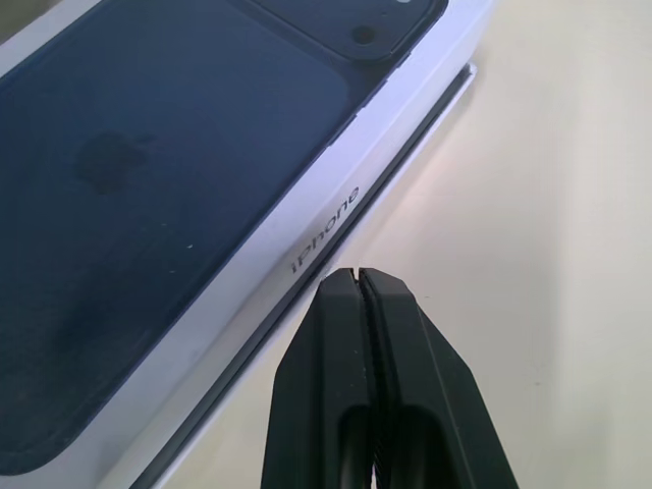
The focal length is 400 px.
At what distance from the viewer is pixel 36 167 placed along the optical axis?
0.09 metres

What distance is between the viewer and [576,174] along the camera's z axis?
147 mm

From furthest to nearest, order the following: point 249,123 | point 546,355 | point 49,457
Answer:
point 546,355
point 249,123
point 49,457

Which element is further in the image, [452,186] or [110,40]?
[452,186]

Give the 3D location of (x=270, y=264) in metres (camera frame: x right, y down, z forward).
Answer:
(-0.011, 0.004, 0.087)

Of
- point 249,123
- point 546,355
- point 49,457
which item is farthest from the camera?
point 546,355

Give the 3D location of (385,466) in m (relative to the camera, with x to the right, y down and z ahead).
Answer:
(0.010, 0.035, 0.063)

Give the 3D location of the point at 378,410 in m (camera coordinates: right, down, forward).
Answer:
(0.009, 0.025, 0.060)

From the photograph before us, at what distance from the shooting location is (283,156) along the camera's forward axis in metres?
0.10

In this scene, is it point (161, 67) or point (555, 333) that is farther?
point (555, 333)

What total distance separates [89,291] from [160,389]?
0.084 ft

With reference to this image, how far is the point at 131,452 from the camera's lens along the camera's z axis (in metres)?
0.07

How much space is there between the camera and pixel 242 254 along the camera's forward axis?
8.7cm

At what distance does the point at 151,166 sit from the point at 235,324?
4.1 cm

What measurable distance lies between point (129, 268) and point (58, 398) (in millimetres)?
27

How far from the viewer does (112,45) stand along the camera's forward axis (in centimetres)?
10.1

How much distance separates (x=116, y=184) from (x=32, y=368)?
0.04 meters

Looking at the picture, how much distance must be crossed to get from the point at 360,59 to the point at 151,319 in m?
0.08

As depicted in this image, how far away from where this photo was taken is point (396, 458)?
0.198 feet

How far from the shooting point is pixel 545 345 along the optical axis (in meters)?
0.13

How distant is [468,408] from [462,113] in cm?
11.4

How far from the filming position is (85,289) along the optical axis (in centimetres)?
8.2
